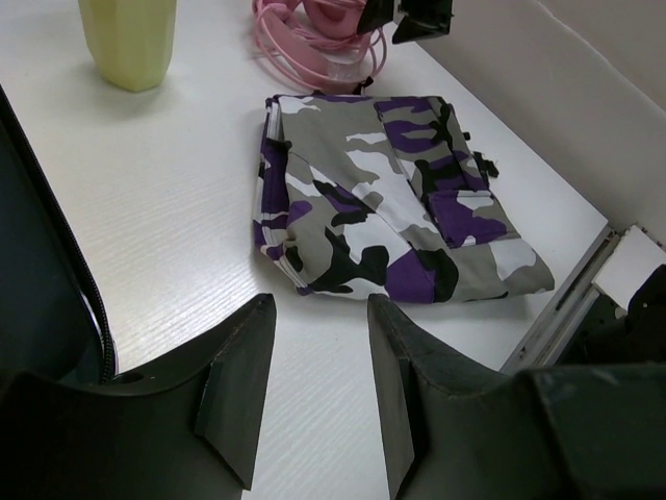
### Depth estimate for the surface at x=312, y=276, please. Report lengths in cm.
33.7 centimetres.

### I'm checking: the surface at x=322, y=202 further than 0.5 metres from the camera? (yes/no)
No.

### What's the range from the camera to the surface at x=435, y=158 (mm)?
478 millimetres.

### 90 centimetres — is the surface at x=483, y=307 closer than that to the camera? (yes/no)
Yes.

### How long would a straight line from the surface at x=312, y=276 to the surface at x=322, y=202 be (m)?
0.075 metres.

